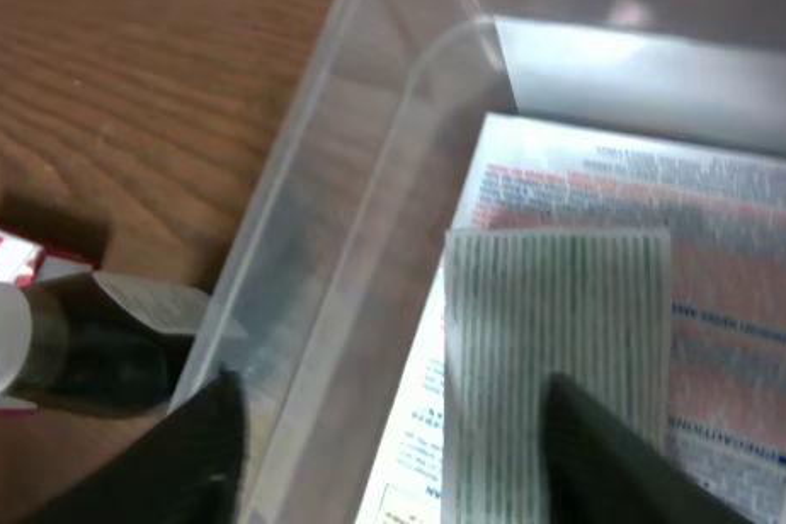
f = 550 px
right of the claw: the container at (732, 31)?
Yes.
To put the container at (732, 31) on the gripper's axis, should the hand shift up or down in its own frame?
Up.
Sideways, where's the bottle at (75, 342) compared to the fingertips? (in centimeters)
8.2 cm left.
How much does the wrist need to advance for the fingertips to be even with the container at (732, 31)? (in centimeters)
Around 3.9 cm.
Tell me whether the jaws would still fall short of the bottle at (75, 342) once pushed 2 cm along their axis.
Yes.
